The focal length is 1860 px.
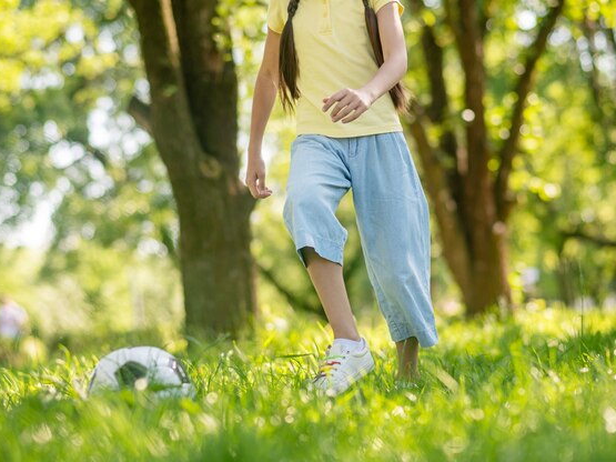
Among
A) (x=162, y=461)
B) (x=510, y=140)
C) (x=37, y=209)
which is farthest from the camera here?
(x=37, y=209)

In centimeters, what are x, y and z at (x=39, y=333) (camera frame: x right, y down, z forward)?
(-114, 44, 793)

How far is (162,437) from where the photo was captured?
425 cm

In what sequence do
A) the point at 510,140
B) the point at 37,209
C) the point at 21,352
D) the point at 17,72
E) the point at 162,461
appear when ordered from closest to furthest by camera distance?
the point at 162,461
the point at 21,352
the point at 510,140
the point at 17,72
the point at 37,209

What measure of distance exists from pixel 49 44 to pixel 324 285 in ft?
78.0

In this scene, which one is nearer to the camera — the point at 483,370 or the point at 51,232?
the point at 483,370

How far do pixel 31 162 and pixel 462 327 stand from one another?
20.2 meters

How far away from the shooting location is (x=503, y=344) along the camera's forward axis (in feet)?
29.8

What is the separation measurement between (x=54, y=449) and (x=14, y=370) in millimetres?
4659

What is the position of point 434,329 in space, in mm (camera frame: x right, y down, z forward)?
(461, 358, 6782)

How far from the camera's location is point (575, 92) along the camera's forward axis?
34911 millimetres

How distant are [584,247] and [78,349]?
40.0 m

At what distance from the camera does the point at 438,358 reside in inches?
281

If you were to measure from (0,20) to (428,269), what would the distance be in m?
14.2

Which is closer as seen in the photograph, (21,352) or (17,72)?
(21,352)

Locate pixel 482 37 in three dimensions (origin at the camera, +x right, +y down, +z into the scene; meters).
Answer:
(1.90, -2.12, 20.33)

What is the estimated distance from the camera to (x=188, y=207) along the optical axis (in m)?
13.3

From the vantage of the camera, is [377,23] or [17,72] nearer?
[377,23]

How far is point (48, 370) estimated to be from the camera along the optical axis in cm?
757

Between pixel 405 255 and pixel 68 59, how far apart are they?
2364 cm

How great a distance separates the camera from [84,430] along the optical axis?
14.2ft

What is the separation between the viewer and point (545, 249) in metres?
50.9

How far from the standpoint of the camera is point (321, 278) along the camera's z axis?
6.36 metres
